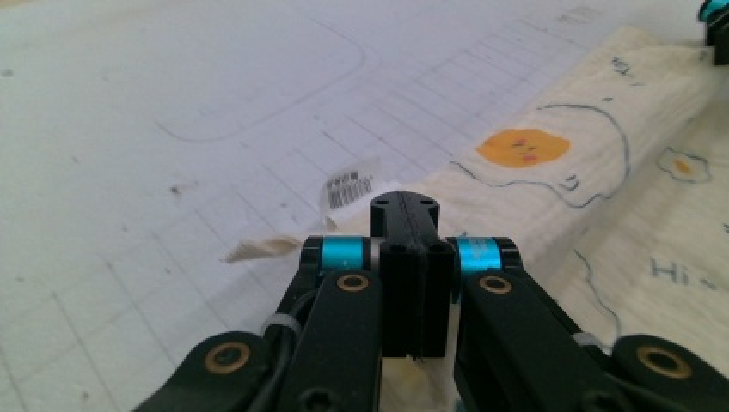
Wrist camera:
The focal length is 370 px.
(1) What's the camera depth reading for the cloth at (551, 181)? Round it.
Solution: around 17 cm
(2) I want the one farther from the camera, the spot at pixel (148, 50) or the spot at pixel (489, 194).
Solution: the spot at pixel (148, 50)
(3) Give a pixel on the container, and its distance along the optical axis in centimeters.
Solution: This photo doesn't show any container.
(4) From where this photo was taken, how far away is the barcode label at (348, 187)? Round it.
Solution: around 18 cm
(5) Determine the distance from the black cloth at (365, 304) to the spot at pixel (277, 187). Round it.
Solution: The camera can't see the black cloth from here.
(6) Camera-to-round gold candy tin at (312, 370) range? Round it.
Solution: I can't tell, because I don't see any round gold candy tin.
